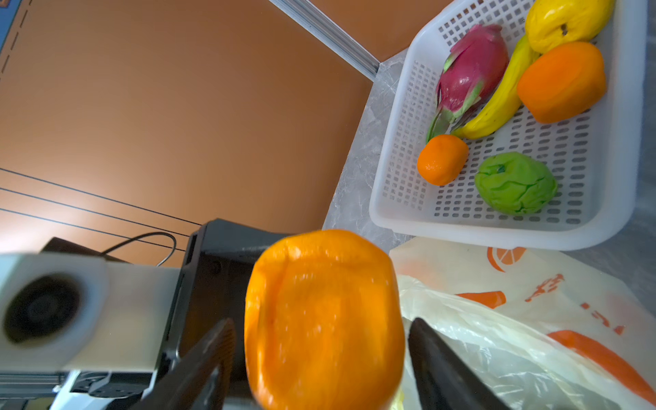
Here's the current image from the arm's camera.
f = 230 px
[request] Starting from the green fruit at 516,181, which way in the image do you go to reach the banana: up or down?
a. up
b. down
[reply] a
[request] For the gripper to move toward the dragon fruit at 477,62, is the correct image-space direction up or down?
a. up
b. down
[reply] a
[request] Which direction, right or left, would a robot push the banana to get it to the orange at 324,338?
a. left
b. right
[reply] a
[request] Is the straight-line distance from the robot's fingertips to the yellow fruit at 561,22 more than 0.76 m?
a. Yes
b. No
[reply] b
[request] Toward which side of the picture must the dragon fruit at 477,62 be pushed to come into line with the gripper?
a. left
b. right
[reply] a
[request] Which vertical direction in the image is the banana from the orange at 324,338? Select up or down.
a. down
b. up
[reply] b
[request] In the camera view, which way is the orange at 324,338 from the green fruit at 516,181: left or right?
a. right
b. left
[reply] b
[request] With respect to the orange at 324,338, where is the green fruit at 516,181 in depth from the camera: farther or closer?
a. closer
b. farther
[reply] b
